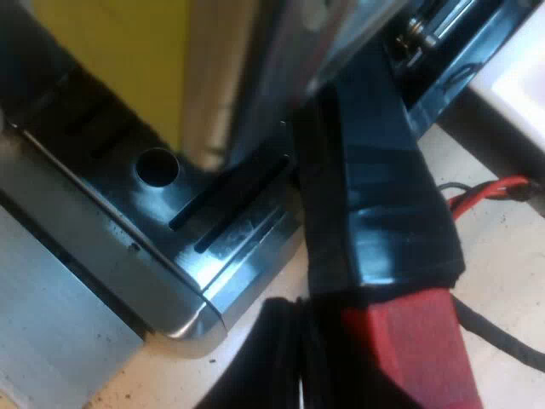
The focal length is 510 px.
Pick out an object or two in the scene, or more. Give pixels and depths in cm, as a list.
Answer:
- pale beige table [502,256]: 33.5 cm

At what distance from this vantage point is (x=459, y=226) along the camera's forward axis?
0.336 meters

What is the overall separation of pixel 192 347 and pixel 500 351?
0.621 feet

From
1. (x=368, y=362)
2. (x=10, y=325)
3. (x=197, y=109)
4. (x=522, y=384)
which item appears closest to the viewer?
(x=197, y=109)

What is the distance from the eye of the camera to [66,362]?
0.710 feet

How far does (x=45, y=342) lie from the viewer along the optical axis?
21.6 centimetres

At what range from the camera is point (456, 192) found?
13.61 inches

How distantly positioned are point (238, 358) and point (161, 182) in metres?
0.162

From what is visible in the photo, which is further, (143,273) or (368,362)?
(143,273)

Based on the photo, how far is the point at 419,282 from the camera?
9.7 cm

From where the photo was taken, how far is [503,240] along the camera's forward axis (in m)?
0.338

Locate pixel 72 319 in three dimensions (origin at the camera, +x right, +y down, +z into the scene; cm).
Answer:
(-8.8, 4.4, 22.1)

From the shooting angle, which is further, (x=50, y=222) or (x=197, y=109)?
(x=50, y=222)

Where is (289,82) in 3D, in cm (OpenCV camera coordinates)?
(0.1, -1.6, 6.3)

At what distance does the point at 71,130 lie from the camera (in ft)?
0.771

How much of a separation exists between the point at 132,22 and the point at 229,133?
0.052ft

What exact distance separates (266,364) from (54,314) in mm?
164

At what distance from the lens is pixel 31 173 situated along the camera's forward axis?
0.752 feet
